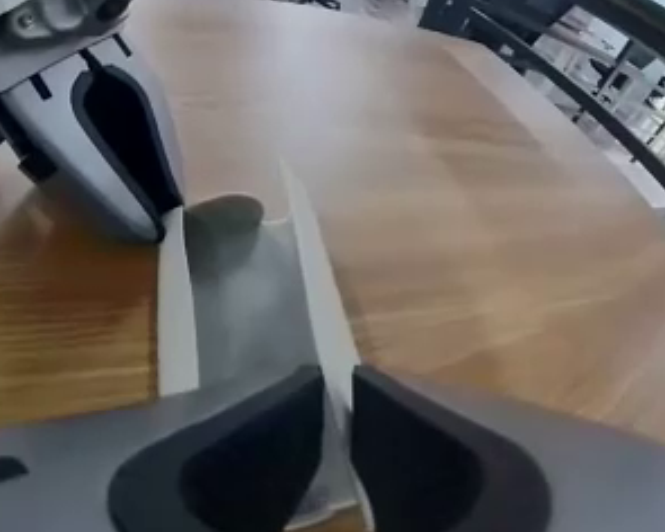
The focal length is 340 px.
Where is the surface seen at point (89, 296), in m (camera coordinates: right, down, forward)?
(-0.126, 0.020, 0.157)

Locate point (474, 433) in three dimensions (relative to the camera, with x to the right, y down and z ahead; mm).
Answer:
(31, 38, 70)

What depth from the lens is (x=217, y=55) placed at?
0.320 metres

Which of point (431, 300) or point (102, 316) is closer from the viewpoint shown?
point (102, 316)

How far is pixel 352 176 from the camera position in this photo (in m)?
0.259

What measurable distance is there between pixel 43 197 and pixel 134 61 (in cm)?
10.5

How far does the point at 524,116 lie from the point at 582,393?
1.346ft

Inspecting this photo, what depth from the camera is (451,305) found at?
213 millimetres

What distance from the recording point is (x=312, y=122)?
289mm

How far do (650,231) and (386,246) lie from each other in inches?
15.36

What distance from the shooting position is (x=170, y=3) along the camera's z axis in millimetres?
378

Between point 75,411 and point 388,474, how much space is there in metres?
0.133

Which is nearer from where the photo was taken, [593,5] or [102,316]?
[102,316]

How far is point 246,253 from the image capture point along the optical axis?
0.185 metres

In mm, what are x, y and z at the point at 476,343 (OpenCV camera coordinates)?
(87, 49, 200)

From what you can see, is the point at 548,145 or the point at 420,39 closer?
the point at 548,145

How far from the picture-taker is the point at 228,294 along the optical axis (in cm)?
17.0

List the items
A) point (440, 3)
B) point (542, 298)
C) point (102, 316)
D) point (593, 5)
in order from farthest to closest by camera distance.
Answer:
point (440, 3), point (593, 5), point (542, 298), point (102, 316)

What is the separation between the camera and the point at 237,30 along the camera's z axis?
14.50 inches

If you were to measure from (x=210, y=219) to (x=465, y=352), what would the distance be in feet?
0.553

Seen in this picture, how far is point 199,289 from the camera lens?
0.170m

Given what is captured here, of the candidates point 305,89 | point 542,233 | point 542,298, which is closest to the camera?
point 542,298

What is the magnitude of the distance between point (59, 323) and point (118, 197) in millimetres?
71
